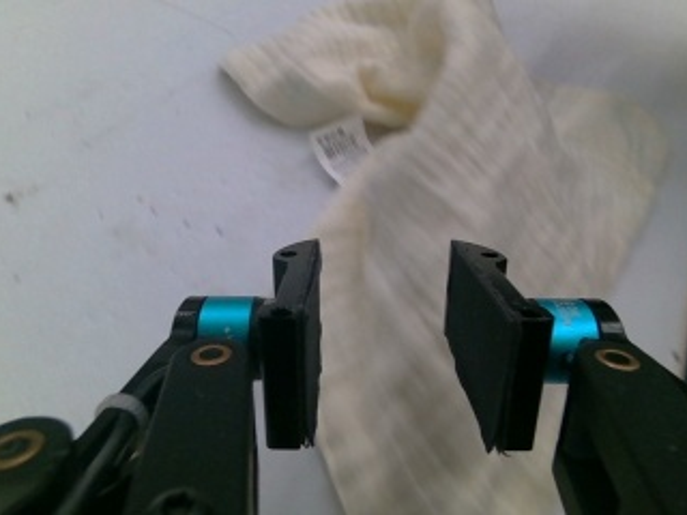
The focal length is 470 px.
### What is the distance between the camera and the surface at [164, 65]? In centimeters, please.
Around 26.4 cm

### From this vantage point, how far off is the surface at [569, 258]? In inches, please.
Around 8.2 in

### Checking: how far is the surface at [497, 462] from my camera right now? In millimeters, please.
Around 150 mm

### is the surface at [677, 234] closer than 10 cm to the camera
Nope

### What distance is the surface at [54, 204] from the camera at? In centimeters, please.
Around 19.3 cm

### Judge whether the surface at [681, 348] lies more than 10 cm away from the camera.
Yep

